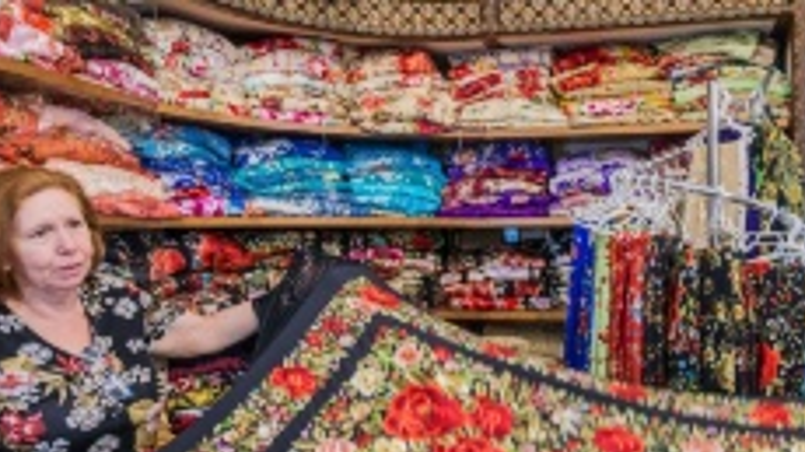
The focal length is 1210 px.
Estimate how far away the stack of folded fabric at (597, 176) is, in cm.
441.8
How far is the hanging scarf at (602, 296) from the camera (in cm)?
285.7
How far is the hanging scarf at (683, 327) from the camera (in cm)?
269.9
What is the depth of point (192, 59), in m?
3.85
